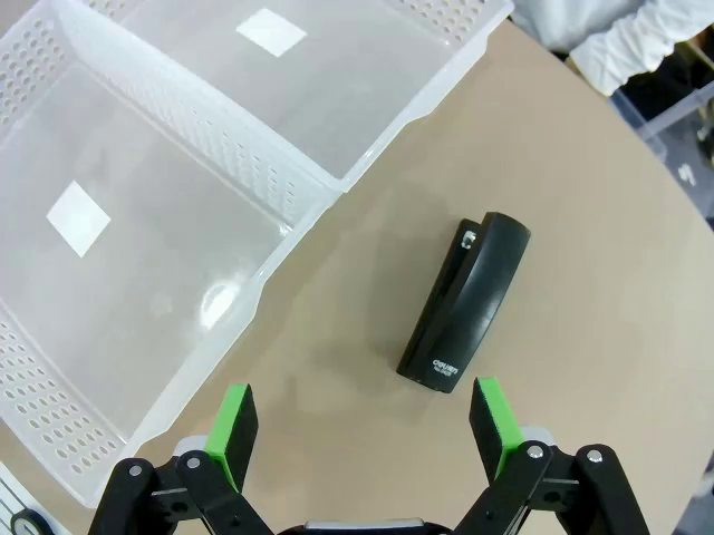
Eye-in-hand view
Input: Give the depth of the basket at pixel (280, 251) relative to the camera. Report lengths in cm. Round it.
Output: It's about 19 cm away.
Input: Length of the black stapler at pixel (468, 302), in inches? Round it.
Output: I make the black stapler at pixel (468, 302) about 4 in.
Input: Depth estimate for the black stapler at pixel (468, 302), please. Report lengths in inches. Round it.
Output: It's 9 in away.
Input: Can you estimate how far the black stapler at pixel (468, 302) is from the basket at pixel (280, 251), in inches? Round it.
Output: It comes to 4 in.
